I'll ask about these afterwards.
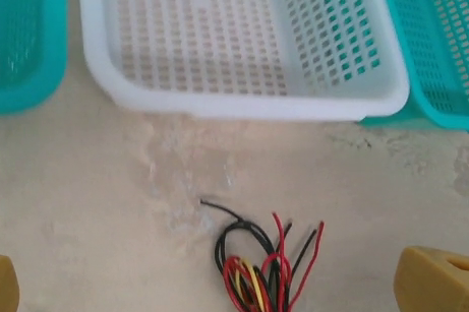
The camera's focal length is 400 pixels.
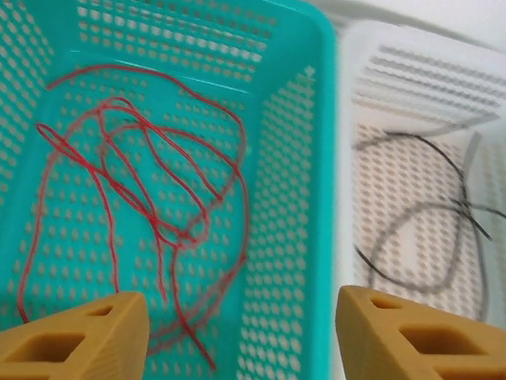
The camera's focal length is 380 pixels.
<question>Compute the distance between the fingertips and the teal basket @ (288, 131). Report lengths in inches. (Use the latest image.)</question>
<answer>About 9.5 inches.</answer>
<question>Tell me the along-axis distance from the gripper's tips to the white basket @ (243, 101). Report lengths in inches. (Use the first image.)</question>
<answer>About 6.5 inches.</answer>
